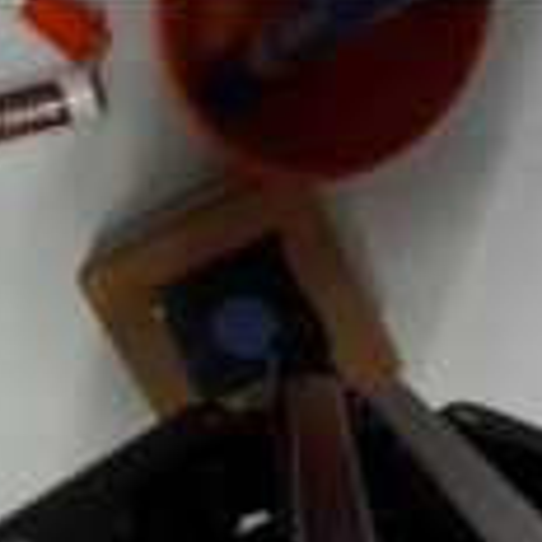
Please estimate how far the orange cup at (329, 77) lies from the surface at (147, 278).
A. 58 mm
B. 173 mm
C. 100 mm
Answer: C
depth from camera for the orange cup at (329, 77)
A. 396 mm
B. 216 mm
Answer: B
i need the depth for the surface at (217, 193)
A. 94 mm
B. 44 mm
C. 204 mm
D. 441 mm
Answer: C
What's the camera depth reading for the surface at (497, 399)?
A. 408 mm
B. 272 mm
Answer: B
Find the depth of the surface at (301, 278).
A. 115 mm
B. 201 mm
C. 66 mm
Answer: B
